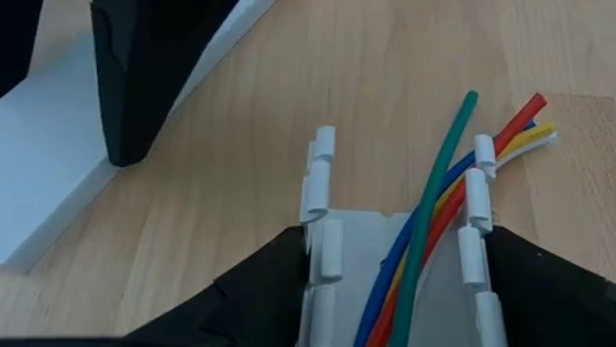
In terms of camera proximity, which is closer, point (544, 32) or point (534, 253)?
point (534, 253)

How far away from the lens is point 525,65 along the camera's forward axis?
16.5 cm

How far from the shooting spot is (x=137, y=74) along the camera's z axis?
5.02 inches

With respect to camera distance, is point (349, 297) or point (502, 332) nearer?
point (502, 332)

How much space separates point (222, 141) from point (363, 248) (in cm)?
6.2

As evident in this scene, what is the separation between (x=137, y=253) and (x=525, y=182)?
0.125 metres

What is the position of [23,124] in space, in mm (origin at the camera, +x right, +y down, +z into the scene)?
(-96, -17, 160)

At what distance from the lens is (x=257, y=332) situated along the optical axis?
0.229 feet

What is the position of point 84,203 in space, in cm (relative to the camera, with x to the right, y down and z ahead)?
(-7.0, 1.0, 14.6)

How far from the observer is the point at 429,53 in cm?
17.0

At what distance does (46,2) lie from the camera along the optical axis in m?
0.188

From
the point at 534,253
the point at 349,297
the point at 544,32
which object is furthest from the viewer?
the point at 544,32

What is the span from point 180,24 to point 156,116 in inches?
1.17

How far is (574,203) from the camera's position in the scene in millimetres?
134

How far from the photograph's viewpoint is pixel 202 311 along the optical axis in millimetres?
67

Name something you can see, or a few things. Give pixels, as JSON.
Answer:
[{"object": "outer walls", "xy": [319, 194]}, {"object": "cables", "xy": [425, 214]}]

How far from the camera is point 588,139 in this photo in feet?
0.480

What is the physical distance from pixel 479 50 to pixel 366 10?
51 mm
